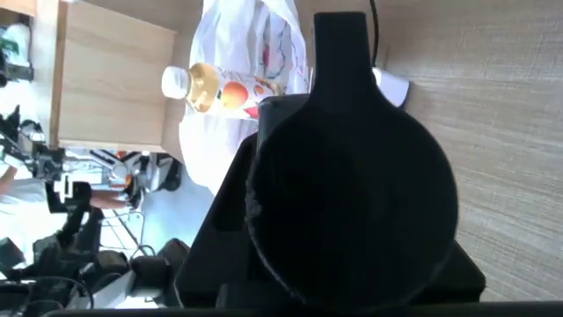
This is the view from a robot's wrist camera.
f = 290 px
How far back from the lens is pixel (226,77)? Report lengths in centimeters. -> Looks like 40.6 centimeters.
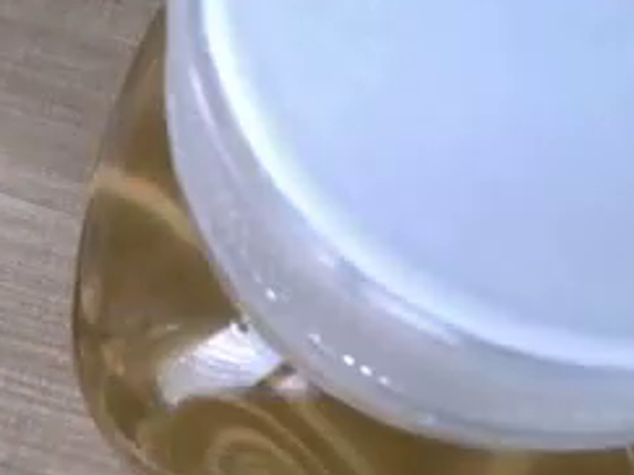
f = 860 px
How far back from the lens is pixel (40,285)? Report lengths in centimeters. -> Looks like 22.0 centimeters.
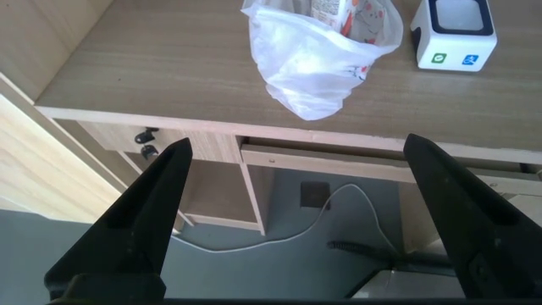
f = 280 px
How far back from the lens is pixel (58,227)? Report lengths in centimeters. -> Looks like 112.5 centimeters.
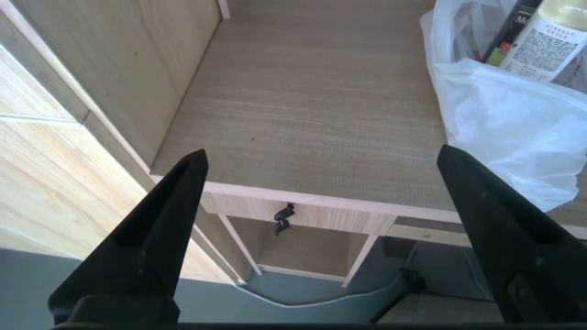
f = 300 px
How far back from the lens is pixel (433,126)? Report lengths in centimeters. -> Looks like 41.1 centimeters.
